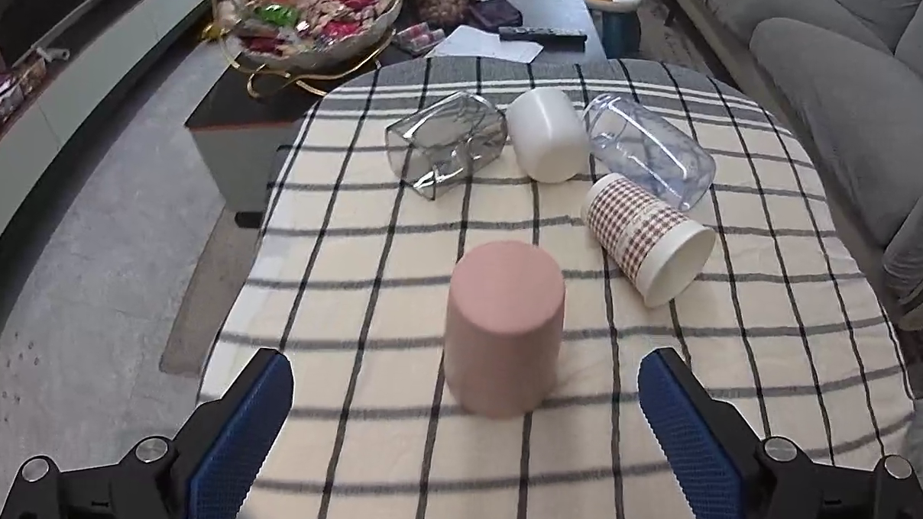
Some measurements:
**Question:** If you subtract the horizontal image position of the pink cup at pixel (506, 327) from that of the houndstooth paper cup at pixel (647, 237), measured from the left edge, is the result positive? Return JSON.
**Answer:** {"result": "yes"}

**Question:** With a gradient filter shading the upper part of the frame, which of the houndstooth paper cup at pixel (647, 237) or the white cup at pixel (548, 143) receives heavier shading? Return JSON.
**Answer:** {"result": "the white cup"}

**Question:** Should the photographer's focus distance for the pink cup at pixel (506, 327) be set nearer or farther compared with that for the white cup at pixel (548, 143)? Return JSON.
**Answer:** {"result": "nearer"}

